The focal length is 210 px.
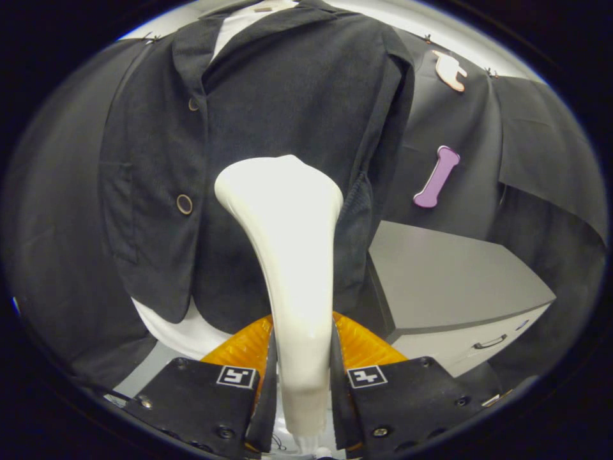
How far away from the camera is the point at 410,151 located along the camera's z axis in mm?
580

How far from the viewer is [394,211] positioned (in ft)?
2.11

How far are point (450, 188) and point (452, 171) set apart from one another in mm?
77

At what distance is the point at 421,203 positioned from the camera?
0.61 meters

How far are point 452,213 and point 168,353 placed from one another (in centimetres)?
163.2

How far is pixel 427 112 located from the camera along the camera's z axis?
51.2 cm

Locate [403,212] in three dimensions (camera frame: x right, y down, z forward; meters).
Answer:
(0.324, -0.070, 0.645)

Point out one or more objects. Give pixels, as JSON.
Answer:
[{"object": "grey cabinet", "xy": [454, 281]}, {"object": "dark jacket", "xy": [276, 96]}, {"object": "white garment steamer", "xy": [288, 255]}]

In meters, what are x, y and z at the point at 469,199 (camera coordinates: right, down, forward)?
(0.638, -0.145, 0.631)

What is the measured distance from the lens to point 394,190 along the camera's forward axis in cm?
62.3

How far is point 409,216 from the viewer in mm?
649

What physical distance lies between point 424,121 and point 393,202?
1.175 feet

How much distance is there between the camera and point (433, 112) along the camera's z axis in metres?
0.51

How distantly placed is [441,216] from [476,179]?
0.25 m

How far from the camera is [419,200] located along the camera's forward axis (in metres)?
0.60
